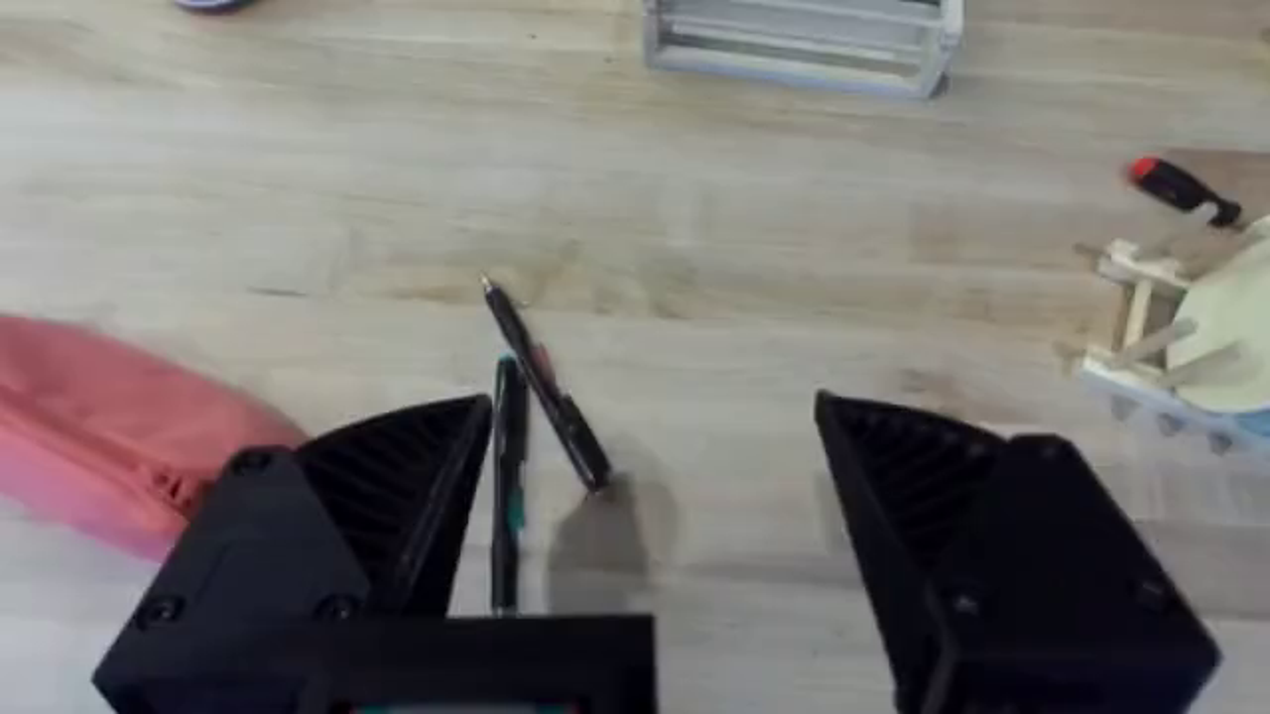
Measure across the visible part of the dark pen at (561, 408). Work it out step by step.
True span ≈ 13.0 cm
Edges: (493, 282), (603, 486)
Span in the image = sqrt((603 - 493)^2 + (486 - 282)^2) = 232 px
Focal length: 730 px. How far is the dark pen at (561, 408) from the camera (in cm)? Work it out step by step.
Depth = focal length * true span / span in the image = 730 * 13.0 / 232 = 40.9 cm
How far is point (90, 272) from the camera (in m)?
0.422
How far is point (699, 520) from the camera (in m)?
0.372
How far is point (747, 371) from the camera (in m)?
0.397
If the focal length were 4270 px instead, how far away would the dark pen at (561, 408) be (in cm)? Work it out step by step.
Depth = focal length * true span / span in the image = 4270 * 13.0 / 232 = 239.3 cm
